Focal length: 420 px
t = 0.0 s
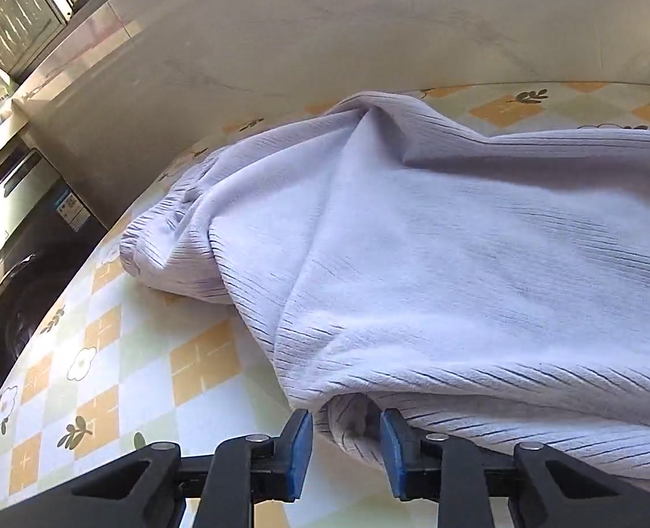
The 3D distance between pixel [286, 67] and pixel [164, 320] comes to 35.6 cm.
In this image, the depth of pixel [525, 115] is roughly 33.7 cm.
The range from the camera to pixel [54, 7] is 67.9 cm.
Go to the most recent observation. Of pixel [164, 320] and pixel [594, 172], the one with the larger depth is pixel [164, 320].
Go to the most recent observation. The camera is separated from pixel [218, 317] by 28.9 cm.
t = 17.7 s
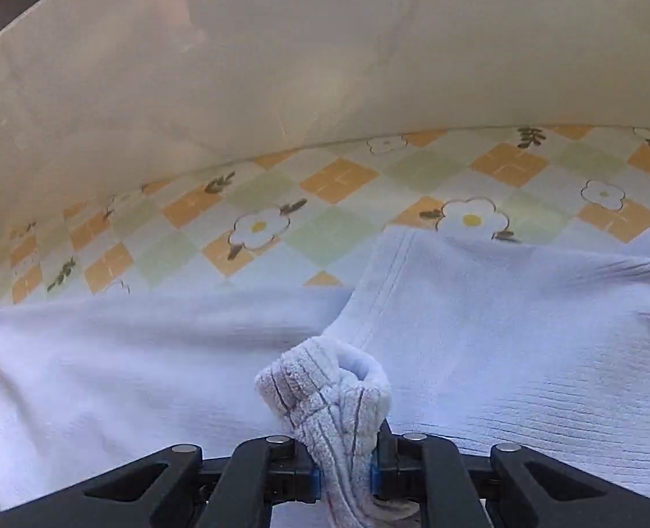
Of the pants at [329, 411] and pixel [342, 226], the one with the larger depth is pixel [342, 226].
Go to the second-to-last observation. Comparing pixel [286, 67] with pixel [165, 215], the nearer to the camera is pixel [165, 215].
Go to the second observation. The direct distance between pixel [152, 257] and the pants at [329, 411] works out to 32.3 cm.
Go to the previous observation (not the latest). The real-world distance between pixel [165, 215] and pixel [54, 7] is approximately 78.1 cm.
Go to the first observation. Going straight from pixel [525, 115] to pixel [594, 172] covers 14.3 cm.
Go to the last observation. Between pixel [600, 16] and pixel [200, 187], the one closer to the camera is pixel [600, 16].
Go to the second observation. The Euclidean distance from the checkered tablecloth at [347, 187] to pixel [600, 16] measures 29.5 cm.
